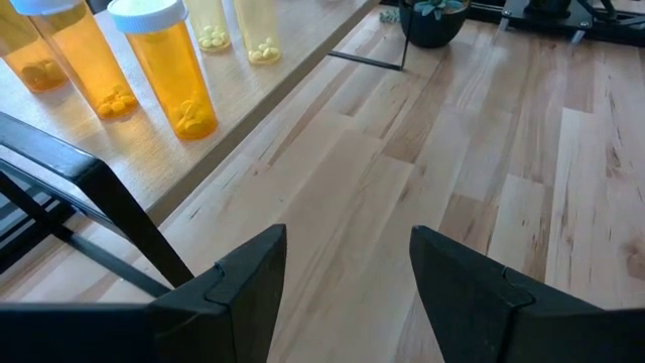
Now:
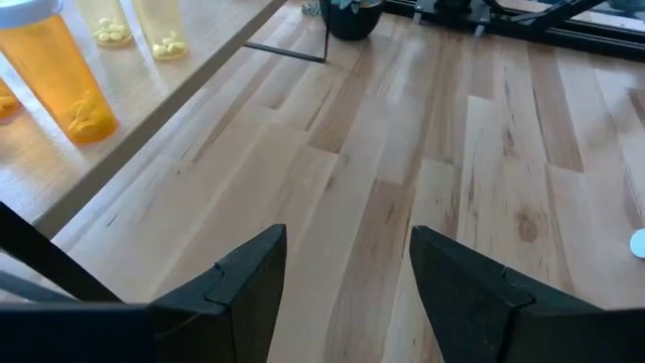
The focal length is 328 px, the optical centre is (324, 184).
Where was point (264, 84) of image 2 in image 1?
[340, 90]
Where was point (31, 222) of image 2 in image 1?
[145, 210]
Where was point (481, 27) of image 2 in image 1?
[580, 33]
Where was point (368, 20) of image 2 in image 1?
[450, 27]
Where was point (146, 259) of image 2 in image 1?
[223, 254]
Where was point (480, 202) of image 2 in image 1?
[575, 227]
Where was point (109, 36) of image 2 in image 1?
[211, 42]
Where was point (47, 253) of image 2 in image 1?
[153, 240]
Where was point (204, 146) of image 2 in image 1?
[280, 149]
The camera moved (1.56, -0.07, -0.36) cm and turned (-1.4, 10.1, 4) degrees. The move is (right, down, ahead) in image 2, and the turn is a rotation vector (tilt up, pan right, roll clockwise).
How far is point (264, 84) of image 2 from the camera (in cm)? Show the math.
In image 1: (340, 90)
Lens distortion: small
Corrected for the turn = (340, 90) rotated by (1.4, -10.1, -4) degrees = (275, 82)
Disparity in x = 275 - 264 = 11 px
Pixels from centre = 275 - 324 = -49 px
Depth = (focal length · move right - pixels from centre · move ahead) / disparity = (328 · 1.56 - (-49) · (-0.36)) / 11 = (511.68 - 17.64) / 11 = 494.04 / 11 = 44.9 cm
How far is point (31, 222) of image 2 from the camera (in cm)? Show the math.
In image 1: (145, 210)
Lens distortion: small
Corrected for the turn = (145, 210) rotated by (1.4, -10.1, -4) degrees = (64, 221)
Disparity in x = 64 - 31 = 33 px
Pixels from centre = 64 - 324 = -260 px
Depth = (focal length · move right - pixels from centre · move ahead) / disparity = (328 · 1.56 - (-260) · (-0.36)) / 33 = (511.68 - 93.6) / 33 = 418.08 / 33 = 12.7 cm
